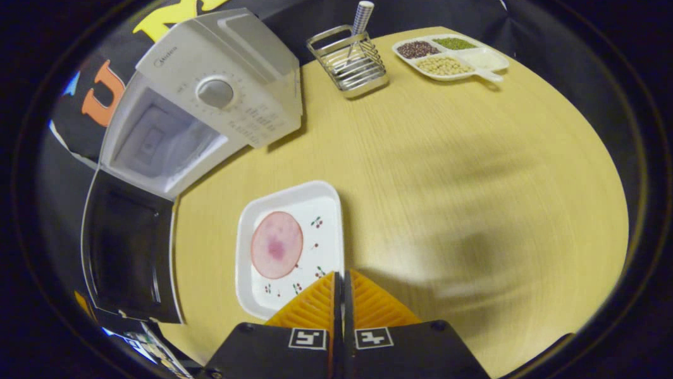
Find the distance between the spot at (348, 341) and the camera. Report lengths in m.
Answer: Approximately 0.058m.
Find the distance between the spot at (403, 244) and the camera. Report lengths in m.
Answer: Approximately 0.158m.
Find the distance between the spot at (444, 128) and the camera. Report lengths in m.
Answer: Approximately 0.181m.
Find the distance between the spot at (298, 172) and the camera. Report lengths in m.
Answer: Approximately 0.246m.
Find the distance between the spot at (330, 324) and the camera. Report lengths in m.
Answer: Approximately 0.076m.
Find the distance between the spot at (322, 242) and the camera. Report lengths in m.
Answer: Approximately 0.177m.
